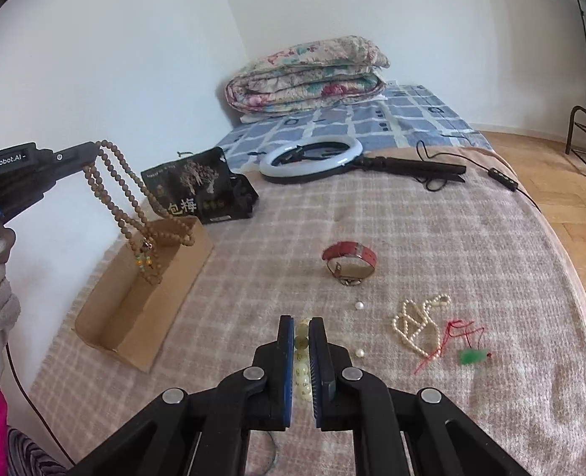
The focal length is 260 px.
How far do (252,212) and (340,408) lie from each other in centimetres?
44.8

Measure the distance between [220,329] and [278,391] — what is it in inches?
10.36

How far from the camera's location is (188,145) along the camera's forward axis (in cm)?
91.1

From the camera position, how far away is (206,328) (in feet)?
1.021

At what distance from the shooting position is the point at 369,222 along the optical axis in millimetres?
384

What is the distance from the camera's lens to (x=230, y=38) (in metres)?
1.136

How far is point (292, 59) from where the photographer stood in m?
0.916

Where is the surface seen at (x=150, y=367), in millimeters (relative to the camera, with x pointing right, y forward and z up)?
(-195, 280, -172)

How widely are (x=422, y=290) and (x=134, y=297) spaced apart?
0.456 metres

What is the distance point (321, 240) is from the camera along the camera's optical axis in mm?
381

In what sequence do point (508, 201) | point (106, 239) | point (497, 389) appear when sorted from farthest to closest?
point (106, 239), point (508, 201), point (497, 389)

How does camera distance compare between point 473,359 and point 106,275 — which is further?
point 106,275

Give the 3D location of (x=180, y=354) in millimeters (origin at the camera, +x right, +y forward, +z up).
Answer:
(-148, 288, -149)

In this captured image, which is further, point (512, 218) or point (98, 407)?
point (512, 218)

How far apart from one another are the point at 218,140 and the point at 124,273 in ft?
2.827

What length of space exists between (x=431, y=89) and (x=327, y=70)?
30.71 inches

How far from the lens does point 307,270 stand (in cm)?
34.2

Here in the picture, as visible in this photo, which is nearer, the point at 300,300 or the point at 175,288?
the point at 300,300

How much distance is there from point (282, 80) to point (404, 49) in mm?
804

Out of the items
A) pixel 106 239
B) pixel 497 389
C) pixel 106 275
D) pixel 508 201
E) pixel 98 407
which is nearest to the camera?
pixel 497 389

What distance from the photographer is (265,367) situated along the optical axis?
3.07 inches

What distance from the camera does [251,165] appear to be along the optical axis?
70.3cm

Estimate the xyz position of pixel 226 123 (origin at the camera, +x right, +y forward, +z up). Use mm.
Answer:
(-328, 1163, 568)
